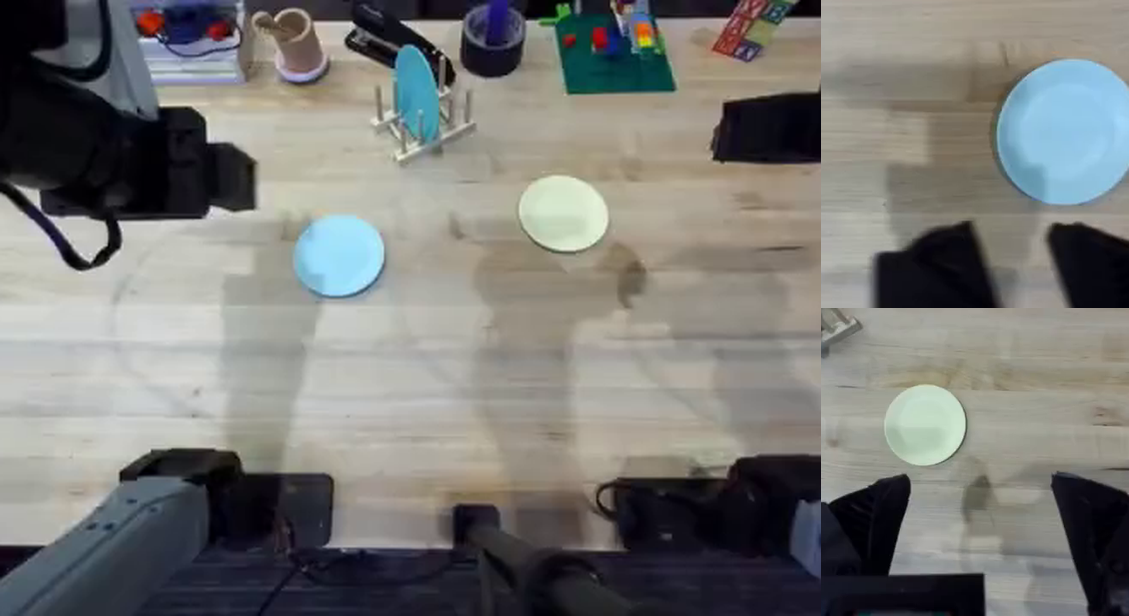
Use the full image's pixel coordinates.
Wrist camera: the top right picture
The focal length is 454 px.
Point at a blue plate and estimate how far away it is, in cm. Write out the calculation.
Pixel: (1069, 130)
Opposite edges: (1067, 59), (1067, 204)
Size in pixels = 204 - 59 = 145 px
True size ≈ 11.5 cm
Depth = focal length * true size / size in pixels = 454 * 11.5 / 145 = 36.0 cm
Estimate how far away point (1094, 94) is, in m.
0.358
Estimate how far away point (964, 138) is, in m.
0.369
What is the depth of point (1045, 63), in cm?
36.0
